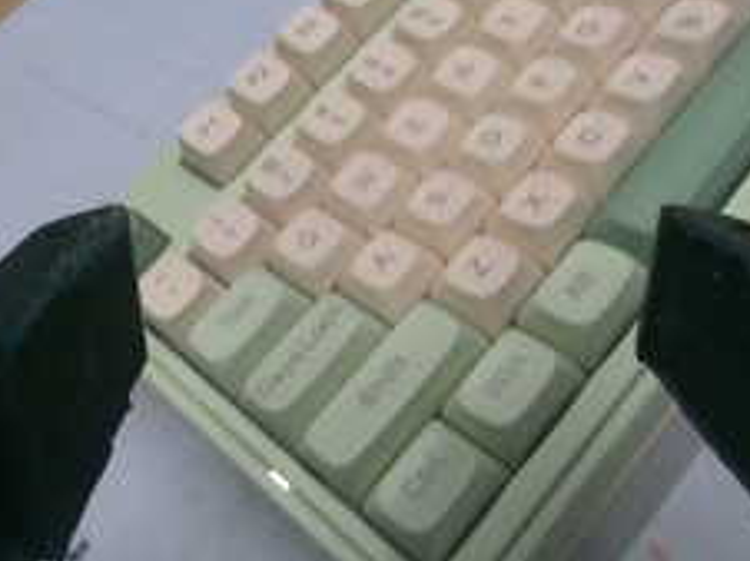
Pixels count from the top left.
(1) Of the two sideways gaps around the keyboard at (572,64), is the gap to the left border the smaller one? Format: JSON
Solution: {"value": "no"}
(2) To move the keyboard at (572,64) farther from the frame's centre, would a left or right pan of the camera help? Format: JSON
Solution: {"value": "left"}
